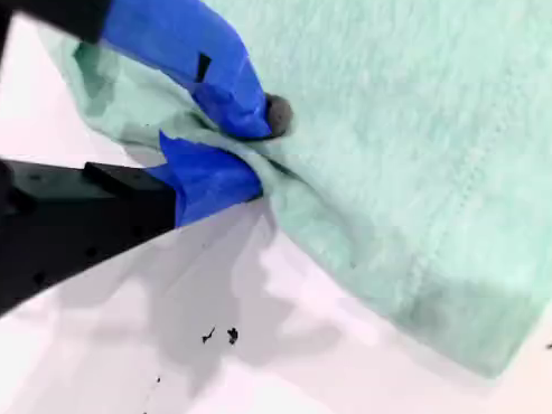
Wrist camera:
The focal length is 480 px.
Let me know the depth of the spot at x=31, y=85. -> The spot at x=31, y=85 appears at a camera distance of 7.6 inches.
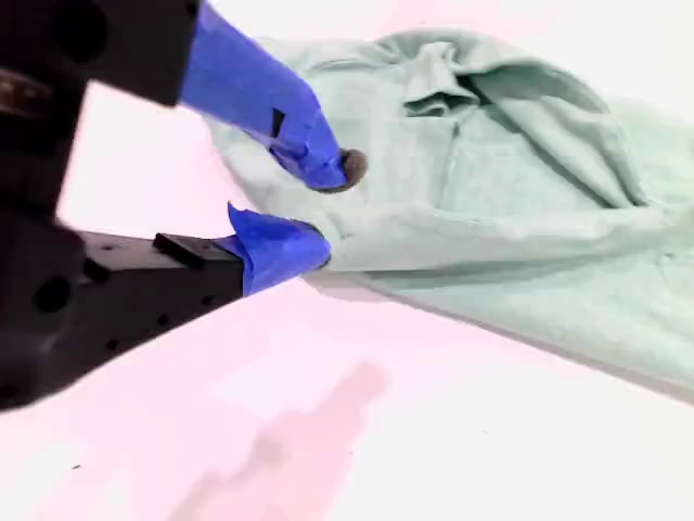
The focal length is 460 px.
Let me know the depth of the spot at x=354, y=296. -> The spot at x=354, y=296 appears at a camera distance of 8.6 inches.
